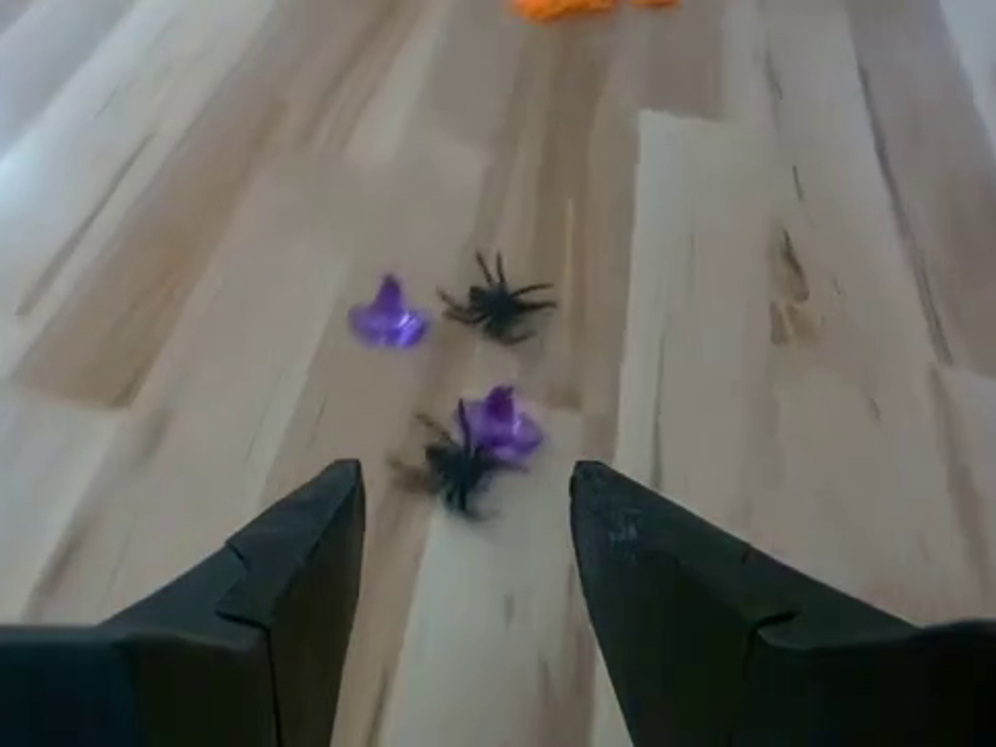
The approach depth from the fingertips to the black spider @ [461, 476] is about 6 cm.
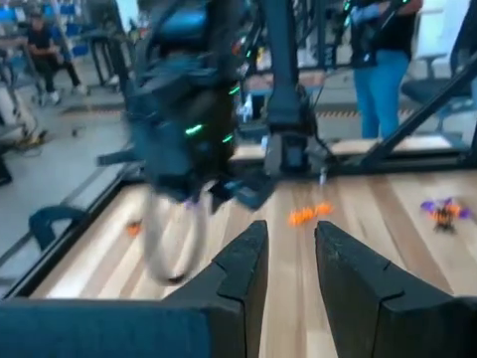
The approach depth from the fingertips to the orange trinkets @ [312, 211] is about 40 cm.
